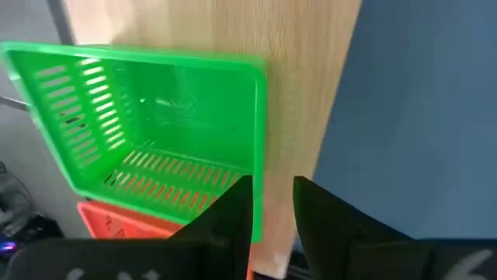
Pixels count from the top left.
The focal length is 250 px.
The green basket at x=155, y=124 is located 0.177 meters from the end effector's fingertips.
